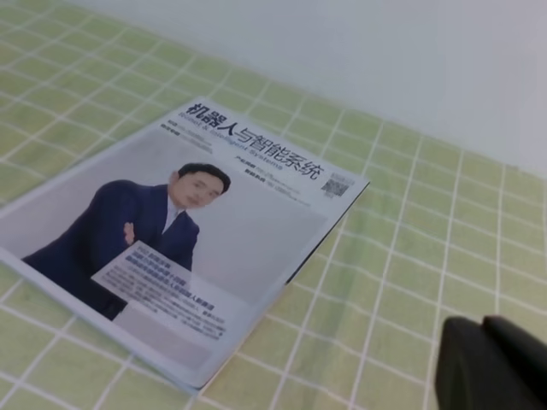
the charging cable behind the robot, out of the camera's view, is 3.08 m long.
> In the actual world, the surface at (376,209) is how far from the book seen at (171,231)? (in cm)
19.8 centimetres
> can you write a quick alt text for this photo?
a magazine with a man in a suit on its cover lies on a pale green checked surface.
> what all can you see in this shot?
a magazine, a pale green surface with a white grid, a plain pale background and a dark gripper part in the corner.
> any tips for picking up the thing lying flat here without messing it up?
lift gently by an edge, don't crease it
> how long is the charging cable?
3.08 m
